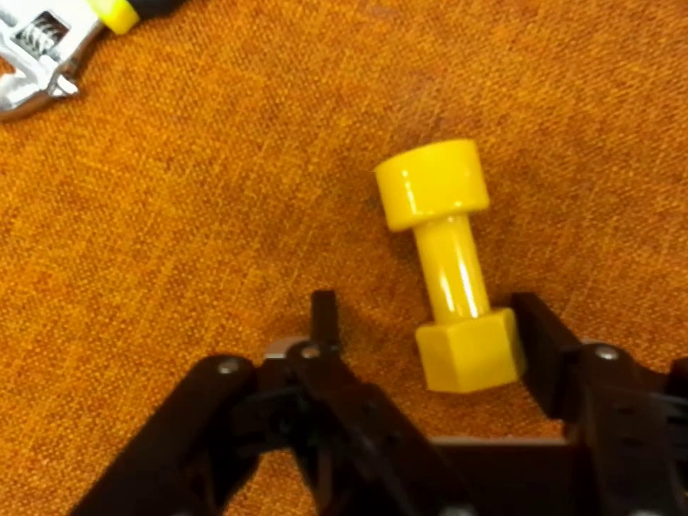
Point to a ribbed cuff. Ribbed cuff not visible.
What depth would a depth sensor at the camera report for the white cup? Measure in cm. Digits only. White cup not visible.
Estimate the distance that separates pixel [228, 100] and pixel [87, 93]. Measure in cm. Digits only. 4.6
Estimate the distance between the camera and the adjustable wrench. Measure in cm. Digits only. 16.1
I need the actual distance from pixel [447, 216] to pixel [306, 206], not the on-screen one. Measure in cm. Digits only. 4.6
